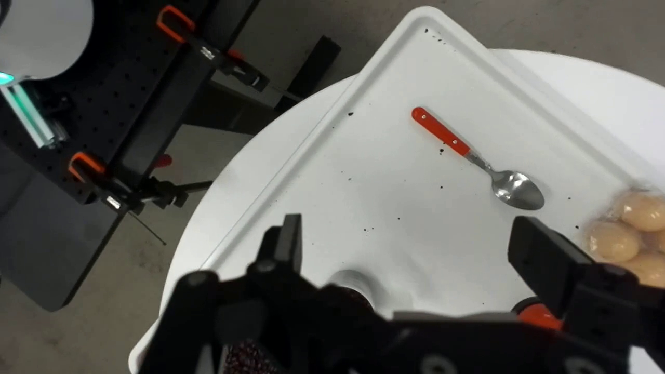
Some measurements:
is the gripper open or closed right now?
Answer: The gripper is open, with its two dark fingers spread wide apart.
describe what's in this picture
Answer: A wrist or gripper camera looks down past dark gripper fingers at a white tray on a round white table, with a red-handled spoon, some brownish egg-like items in clear plastic at the right, and a few partly hidden items near the gripper, while a black perforated board with orange-and-black clamps sits at the upper left.
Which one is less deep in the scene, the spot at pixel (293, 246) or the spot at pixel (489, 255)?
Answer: The spot at pixel (293, 246).
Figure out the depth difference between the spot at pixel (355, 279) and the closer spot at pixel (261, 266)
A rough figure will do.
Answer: 38 centimetres.
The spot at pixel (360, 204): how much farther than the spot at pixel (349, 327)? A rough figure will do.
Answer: 43 centimetres.
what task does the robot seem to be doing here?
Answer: Probably picking up or moving items on a tabletop
